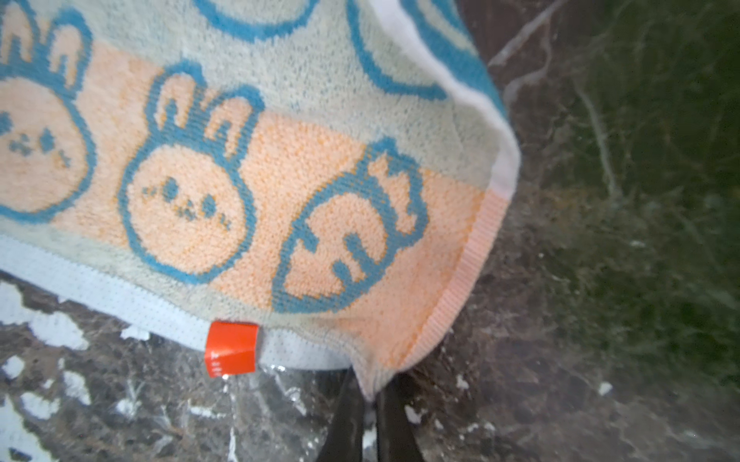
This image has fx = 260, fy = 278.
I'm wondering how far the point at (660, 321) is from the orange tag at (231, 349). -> 149 millimeters
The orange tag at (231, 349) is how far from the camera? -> 86 millimeters
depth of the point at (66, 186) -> 86 millimeters
